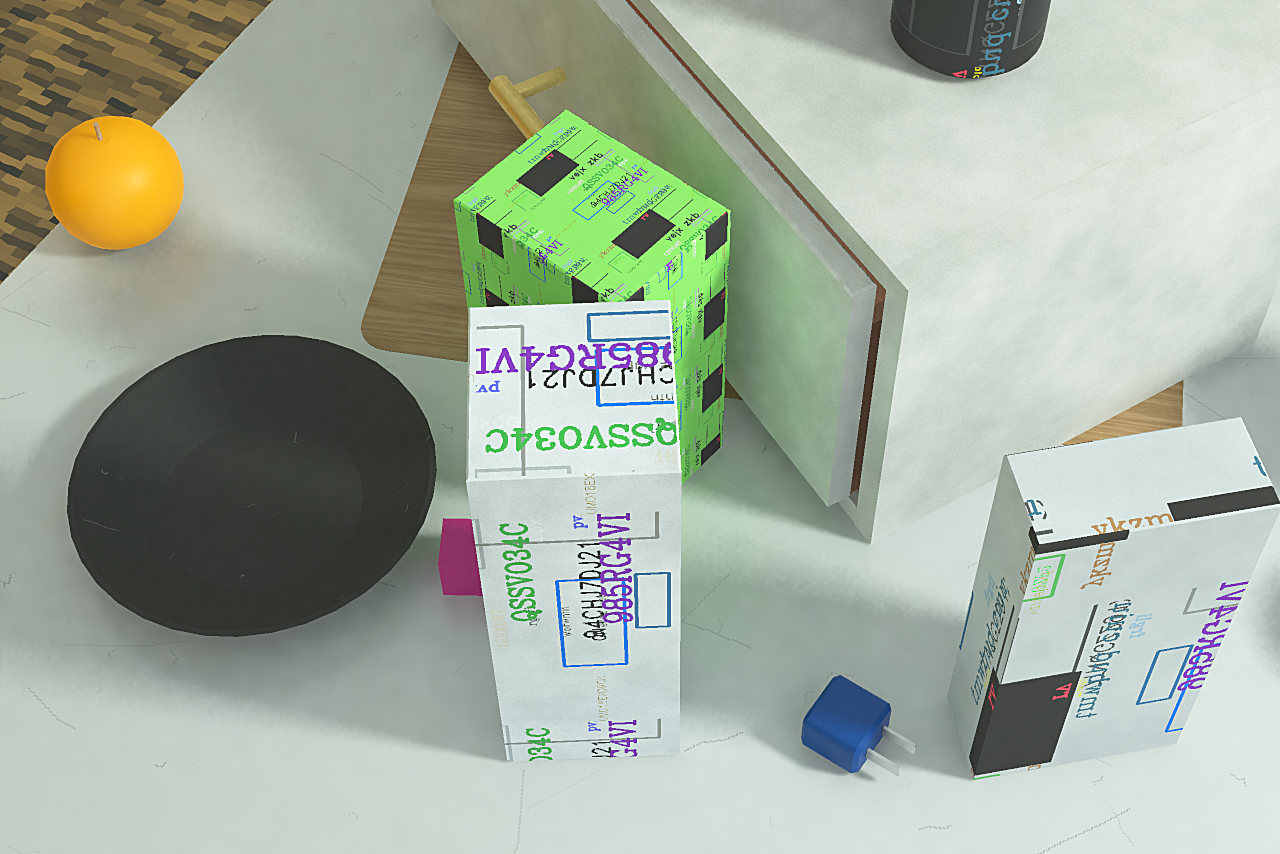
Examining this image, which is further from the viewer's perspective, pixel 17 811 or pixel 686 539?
pixel 686 539

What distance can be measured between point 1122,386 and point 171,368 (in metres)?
0.447

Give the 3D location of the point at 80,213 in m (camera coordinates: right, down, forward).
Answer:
(-0.275, -0.105, 0.962)

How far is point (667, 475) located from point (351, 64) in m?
0.502

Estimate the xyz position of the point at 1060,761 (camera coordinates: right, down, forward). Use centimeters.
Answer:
(17.6, 14.0, 82.1)

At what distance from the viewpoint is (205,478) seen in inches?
35.95

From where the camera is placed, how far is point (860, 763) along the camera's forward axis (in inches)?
32.16

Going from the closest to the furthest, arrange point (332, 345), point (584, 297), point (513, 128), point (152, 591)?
1. point (584, 297)
2. point (152, 591)
3. point (332, 345)
4. point (513, 128)

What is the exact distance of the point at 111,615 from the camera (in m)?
0.874

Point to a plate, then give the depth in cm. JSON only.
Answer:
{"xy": [251, 485], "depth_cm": 91.0}

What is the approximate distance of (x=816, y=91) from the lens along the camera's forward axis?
0.813m

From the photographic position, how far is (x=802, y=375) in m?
0.846

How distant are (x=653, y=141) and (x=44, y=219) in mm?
1124

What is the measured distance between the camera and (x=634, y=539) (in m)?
0.694

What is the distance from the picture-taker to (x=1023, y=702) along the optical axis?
770 mm

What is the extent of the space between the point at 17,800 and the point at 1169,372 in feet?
1.820

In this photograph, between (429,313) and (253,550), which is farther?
(429,313)

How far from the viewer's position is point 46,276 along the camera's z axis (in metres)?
0.994
